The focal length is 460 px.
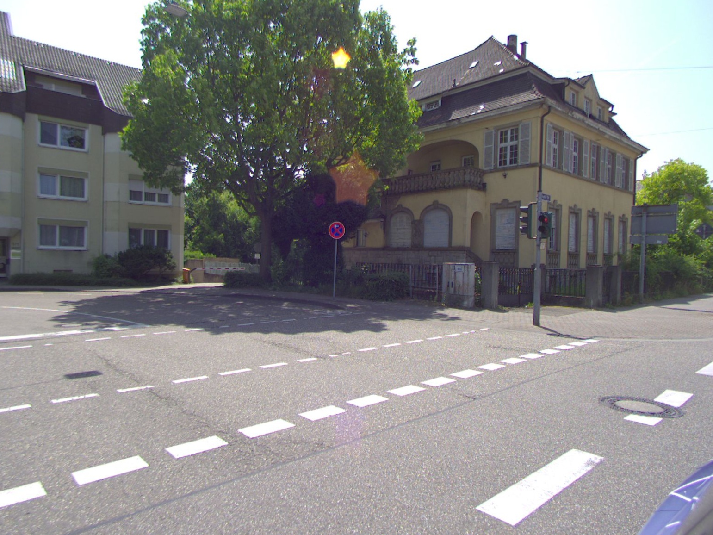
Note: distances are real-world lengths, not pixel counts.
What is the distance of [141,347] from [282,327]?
3498 millimetres

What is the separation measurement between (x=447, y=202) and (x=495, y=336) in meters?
14.5

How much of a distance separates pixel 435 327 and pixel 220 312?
656cm

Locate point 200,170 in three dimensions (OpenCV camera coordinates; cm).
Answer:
(-609, -365, 1739)

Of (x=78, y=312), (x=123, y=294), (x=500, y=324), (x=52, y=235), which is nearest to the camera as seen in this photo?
(x=500, y=324)

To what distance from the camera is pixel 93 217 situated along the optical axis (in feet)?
83.2

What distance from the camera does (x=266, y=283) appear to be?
21.3 metres

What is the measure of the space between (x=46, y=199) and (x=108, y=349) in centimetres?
2078

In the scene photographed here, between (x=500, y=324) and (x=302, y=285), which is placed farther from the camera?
(x=302, y=285)

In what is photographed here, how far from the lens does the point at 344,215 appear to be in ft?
62.6

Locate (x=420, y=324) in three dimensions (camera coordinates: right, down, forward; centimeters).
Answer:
(161, 140, 1190)

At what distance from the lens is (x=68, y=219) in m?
24.5

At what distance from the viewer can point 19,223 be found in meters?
22.3

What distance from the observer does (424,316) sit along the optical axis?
13.7 metres

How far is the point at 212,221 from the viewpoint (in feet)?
164

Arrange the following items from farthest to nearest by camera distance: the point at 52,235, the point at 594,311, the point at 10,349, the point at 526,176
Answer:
the point at 52,235
the point at 526,176
the point at 594,311
the point at 10,349

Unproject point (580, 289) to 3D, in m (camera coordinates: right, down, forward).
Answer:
(9.77, 0.90, 21.08)

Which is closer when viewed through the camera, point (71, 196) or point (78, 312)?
point (78, 312)

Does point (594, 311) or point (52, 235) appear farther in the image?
point (52, 235)

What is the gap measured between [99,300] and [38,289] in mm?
5644

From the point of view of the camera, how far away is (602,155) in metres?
27.3

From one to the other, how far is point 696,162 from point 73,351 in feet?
177

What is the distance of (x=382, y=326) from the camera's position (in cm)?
1165
